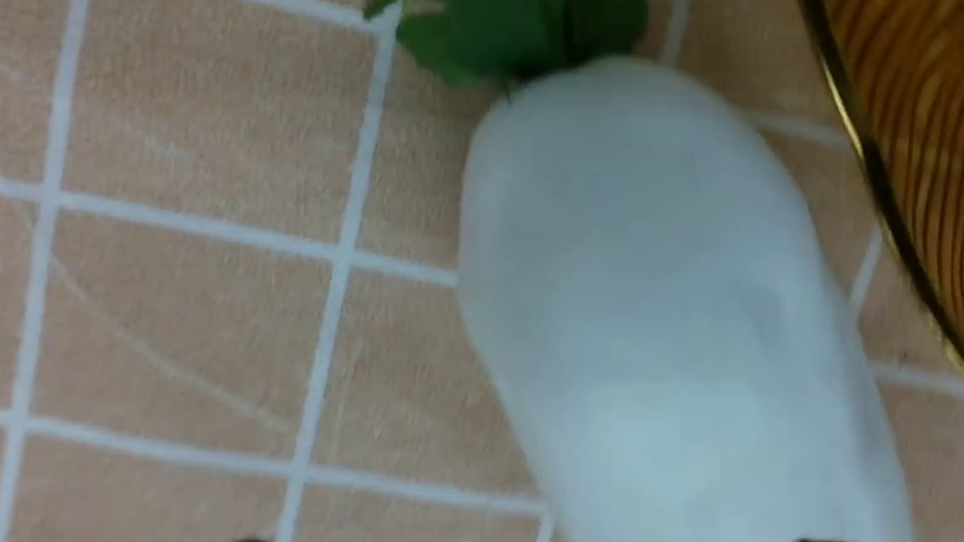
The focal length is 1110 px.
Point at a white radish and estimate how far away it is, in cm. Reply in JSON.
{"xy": [657, 315], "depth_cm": 15.3}
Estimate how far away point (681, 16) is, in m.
0.195
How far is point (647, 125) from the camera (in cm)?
15.7
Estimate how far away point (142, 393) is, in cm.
19.5
